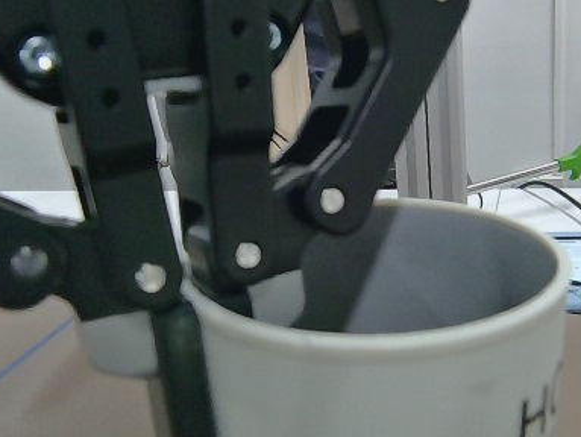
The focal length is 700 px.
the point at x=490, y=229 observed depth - 17.9 cm
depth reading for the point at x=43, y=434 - 59.6 cm
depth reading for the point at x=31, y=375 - 69.1 cm
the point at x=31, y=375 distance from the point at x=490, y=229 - 61.0 cm
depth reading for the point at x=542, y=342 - 12.8 cm
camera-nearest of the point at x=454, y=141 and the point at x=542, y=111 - the point at x=454, y=141
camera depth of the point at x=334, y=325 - 19.5 cm
